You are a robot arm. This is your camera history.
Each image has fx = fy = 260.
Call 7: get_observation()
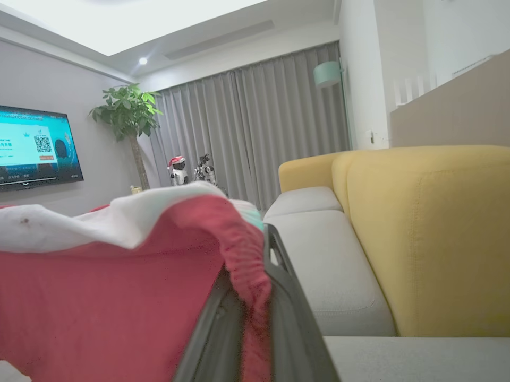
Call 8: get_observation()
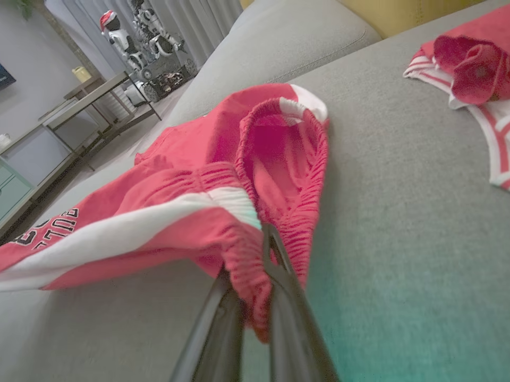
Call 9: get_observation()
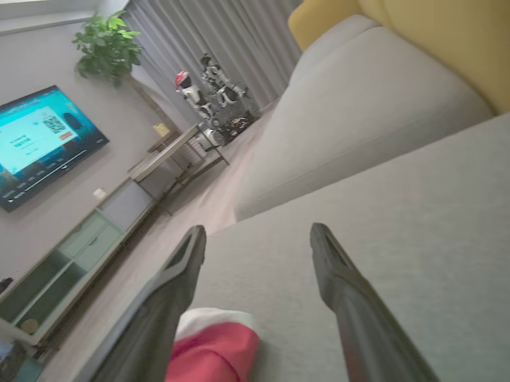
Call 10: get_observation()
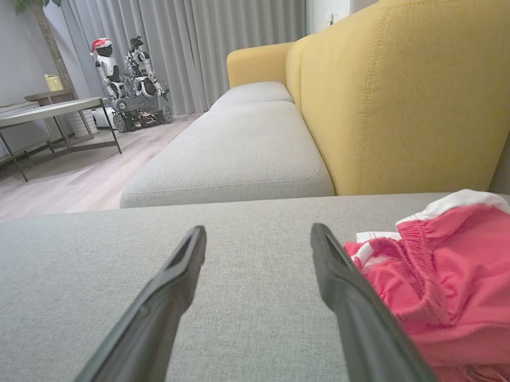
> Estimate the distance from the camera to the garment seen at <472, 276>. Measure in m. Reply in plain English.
In this image, the depth of the garment seen at <472, 276> is roughly 0.16 meters.
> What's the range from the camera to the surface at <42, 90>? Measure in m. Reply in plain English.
The distance from the camera to the surface at <42, 90> is 2.79 meters.
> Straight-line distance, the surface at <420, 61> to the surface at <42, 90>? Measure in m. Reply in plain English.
Straight-line distance, the surface at <420, 61> to the surface at <42, 90>: 3.55 meters.
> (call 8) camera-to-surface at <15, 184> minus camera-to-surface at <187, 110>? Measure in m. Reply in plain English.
The depth gap between the surface at <187, 110> and the farther surface at <15, 184> is 1.25 meters.
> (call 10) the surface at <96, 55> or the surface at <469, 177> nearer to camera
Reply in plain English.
Between the surface at <96, 55> and the surface at <469, 177>, the one that comes first in depth is the surface at <469, 177>.
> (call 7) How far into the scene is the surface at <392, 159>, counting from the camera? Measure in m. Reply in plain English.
Measured from the camera, the surface at <392, 159> is 0.77 meters away.
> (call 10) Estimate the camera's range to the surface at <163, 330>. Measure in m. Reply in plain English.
The depth of the surface at <163, 330> is 0.07 meters.
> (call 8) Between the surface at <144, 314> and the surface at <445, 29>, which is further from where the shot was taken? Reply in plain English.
Of the surface at <445, 29> and the surface at <144, 314>, the one sitting further away is the surface at <445, 29>.
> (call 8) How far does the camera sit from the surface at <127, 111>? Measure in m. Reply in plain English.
The distance between the lens and the surface at <127, 111> is 3.17 meters.
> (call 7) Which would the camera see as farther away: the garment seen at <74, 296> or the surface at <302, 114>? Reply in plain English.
Seen from the camera, of the garment seen at <74, 296> and the surface at <302, 114> the further one is the surface at <302, 114>.
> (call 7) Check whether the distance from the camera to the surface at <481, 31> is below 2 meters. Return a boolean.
True
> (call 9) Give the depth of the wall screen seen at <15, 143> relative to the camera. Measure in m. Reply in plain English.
Along the camera's viewing axis, the wall screen seen at <15, 143> is 2.12 meters out.
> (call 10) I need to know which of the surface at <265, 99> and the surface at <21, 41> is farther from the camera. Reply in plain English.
Out of the surface at <265, 99> and the surface at <21, 41>, the one further from the camera is the surface at <21, 41>.
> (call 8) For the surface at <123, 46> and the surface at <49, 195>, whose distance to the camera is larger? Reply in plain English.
Measured from the camera, the farther of the surface at <123, 46> and the surface at <49, 195> is the surface at <123, 46>.
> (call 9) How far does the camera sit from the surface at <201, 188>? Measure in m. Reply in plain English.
The distance from the camera to the surface at <201, 188> is 2.46 meters.
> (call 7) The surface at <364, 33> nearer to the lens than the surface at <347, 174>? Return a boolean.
False
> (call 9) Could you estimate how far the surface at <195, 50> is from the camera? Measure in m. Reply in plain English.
The surface at <195, 50> has a depth from the camera of 3.62 meters.
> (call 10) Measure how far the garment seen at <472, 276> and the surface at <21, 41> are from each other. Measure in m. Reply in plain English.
The Euclidean distance from the garment seen at <472, 276> to the surface at <21, 41> measures 3.82 meters.
